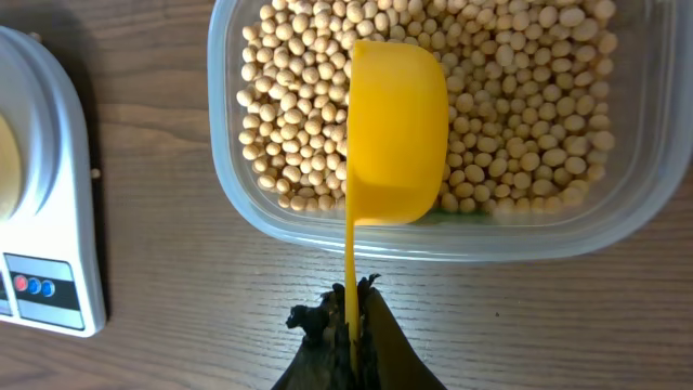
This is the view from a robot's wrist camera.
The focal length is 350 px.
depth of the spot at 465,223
The depth is 13.0 centimeters.
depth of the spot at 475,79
The depth is 14.6 centimeters.
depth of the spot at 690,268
The depth is 16.4 centimeters.
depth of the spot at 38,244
The depth is 24.7 centimeters.
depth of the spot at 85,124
The depth is 24.1 centimeters.
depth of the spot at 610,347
The depth is 17.6 centimeters.
